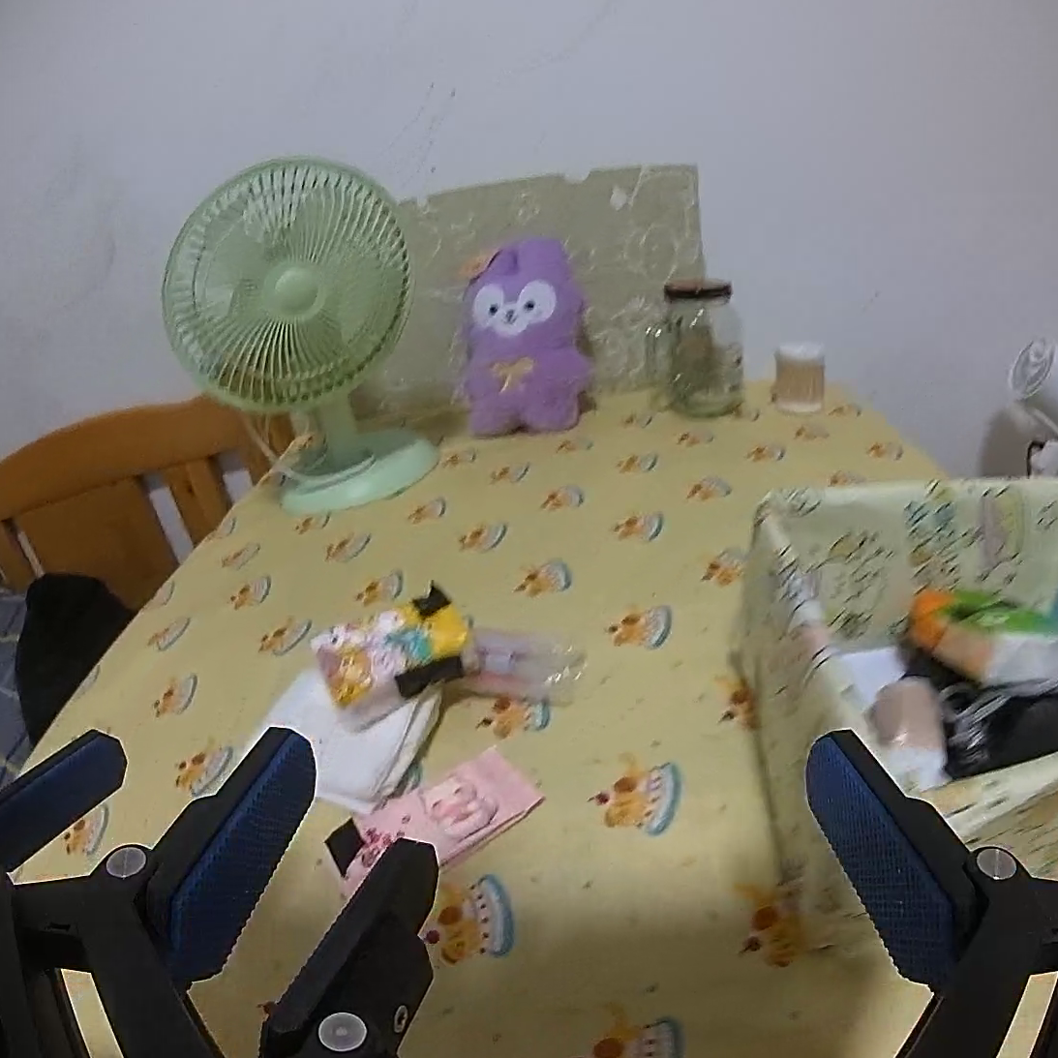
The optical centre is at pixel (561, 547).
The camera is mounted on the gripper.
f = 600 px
Report the vector from the camera to the purple plush as three numbers in m, with axes x right, y down, z forward.
Answer: (-0.032, -0.198, 0.591)
Camera-frame coordinates of the green fan (x right, y down, z forward), in m?
Answer: (-0.208, -0.210, 0.385)
Please state where the pink wipes pack is relative to the camera as three numbers (x, y, z) in m, using axes x right, y down, z forward.
Answer: (-0.044, 0.103, 0.230)
